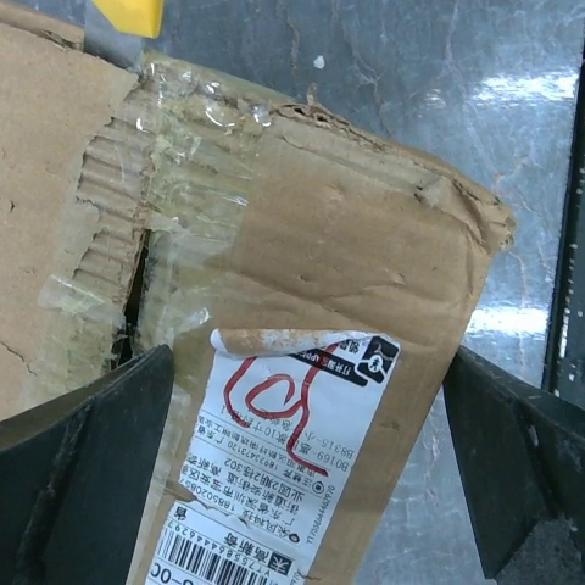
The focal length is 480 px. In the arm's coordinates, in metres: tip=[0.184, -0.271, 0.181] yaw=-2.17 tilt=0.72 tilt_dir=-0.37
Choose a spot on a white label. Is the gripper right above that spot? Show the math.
White label: at (284, 419)
Where the gripper would land: (306, 354)
Offset right in the image ≈ -0.003 m
Offset up in the image ≈ -0.014 m
Image right, in the arm's axes = (cos(yaw), sin(yaw)) = (cos(-2.17), sin(-2.17)) = (-0.564, -0.826)
Image up, in the arm's axes = (-sin(yaw), cos(yaw)) = (0.826, -0.564)
Move = offset right × image right + offset up × image up = -0.003 × (-0.564, -0.826) + (-0.014) × (0.826, -0.564) = (-0.010, 0.010) m
Target = tip + move = (0.184, -0.271) + (-0.010, 0.010) = (0.174, -0.261) m
Length of the move = √((-0.010)² + 0.010²) = 0.014 m
Lined up (within 0.02 m)? 0.014 < 0.02, so yes
